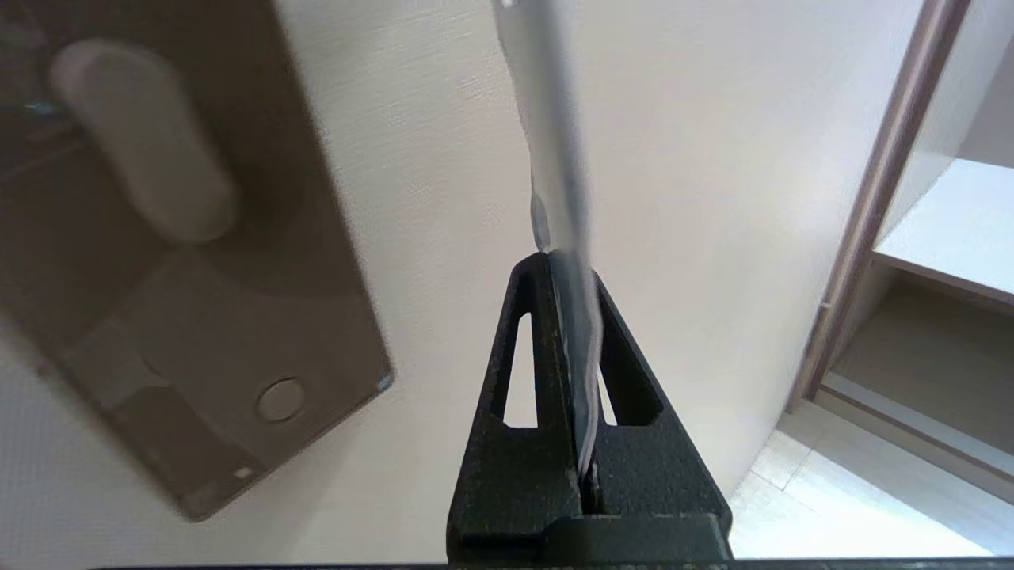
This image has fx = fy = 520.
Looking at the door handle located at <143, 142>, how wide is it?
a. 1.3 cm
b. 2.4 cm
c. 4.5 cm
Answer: b
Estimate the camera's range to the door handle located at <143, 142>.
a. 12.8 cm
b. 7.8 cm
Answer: a
